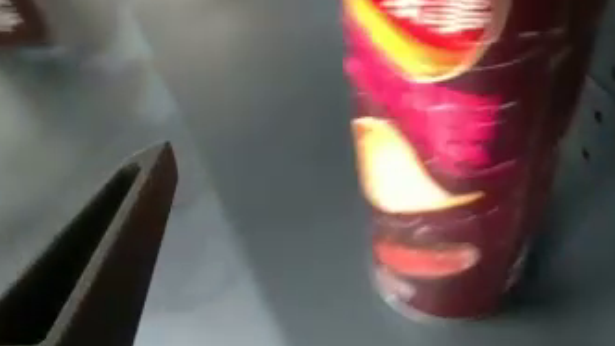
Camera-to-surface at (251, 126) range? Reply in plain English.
I'd estimate 13.9in.

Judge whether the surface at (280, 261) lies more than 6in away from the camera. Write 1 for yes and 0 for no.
1

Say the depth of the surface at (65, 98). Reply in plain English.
Looks like 15.3in.

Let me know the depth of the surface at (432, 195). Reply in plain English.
Close to 7.5in.

